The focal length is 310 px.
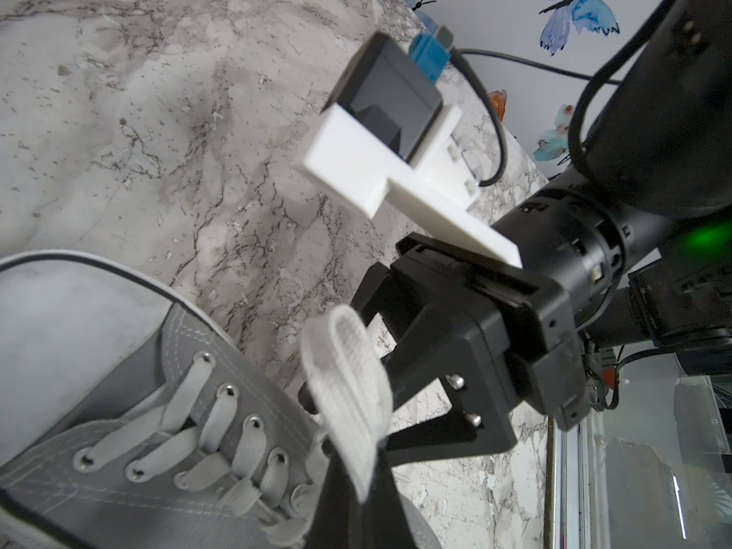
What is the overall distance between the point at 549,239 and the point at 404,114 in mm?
80

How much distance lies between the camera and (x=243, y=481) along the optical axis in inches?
4.43

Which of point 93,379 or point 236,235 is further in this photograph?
point 236,235

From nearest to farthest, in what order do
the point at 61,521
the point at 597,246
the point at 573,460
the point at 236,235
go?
1. the point at 61,521
2. the point at 597,246
3. the point at 236,235
4. the point at 573,460

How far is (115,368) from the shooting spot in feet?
0.354

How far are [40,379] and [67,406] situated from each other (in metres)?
0.012

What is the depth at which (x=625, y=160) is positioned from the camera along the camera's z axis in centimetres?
11.9

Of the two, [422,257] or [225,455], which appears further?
[422,257]

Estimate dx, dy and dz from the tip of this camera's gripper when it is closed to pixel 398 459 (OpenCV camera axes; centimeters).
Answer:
(1.5, 1.3, 2.1)

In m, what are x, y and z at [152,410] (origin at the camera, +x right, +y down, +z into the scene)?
(-0.078, 0.047, 0.109)

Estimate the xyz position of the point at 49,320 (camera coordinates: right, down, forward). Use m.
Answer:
(-0.109, 0.015, 0.102)

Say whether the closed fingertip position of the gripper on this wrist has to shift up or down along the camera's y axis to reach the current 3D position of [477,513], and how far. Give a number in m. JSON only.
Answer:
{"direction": "down", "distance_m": 0.118}

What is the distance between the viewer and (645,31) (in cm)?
11.3

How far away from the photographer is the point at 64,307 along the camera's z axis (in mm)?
105

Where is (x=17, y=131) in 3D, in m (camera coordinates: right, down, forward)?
(-0.174, -0.067, 0.148)

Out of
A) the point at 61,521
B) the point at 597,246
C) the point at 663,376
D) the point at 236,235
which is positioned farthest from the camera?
the point at 663,376

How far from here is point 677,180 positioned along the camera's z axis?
110mm

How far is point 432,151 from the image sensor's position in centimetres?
10.6

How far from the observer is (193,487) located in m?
0.111

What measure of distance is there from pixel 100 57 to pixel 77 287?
158 mm

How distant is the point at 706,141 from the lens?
99 millimetres

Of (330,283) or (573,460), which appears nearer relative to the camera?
(330,283)

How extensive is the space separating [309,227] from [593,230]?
0.171 meters

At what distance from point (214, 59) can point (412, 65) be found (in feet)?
0.677

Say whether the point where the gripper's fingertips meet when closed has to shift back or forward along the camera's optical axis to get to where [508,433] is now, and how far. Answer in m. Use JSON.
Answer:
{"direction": "forward", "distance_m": 0.023}

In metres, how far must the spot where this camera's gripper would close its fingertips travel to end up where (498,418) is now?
0.056

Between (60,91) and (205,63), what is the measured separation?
0.309 ft
